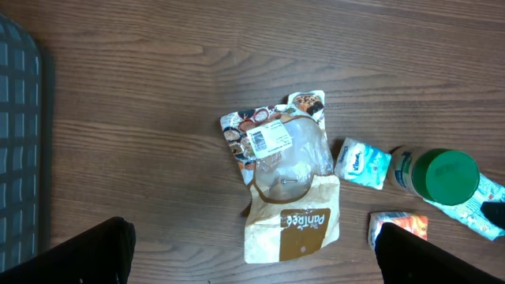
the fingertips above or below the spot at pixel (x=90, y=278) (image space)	above
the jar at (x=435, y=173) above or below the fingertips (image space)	above
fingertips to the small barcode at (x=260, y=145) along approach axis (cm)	21.1
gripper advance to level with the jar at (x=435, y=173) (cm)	17.8
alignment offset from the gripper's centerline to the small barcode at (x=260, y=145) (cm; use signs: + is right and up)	(+0.9, -7.0)
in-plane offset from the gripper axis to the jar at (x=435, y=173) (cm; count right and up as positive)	(+21.1, -8.9)
